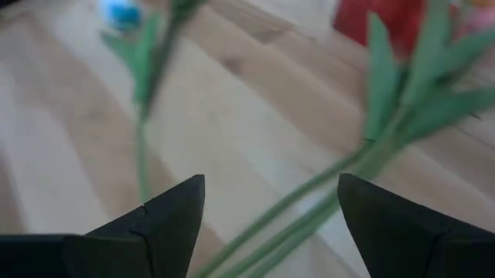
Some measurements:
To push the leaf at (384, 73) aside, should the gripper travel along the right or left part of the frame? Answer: right
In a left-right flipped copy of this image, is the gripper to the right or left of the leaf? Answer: right
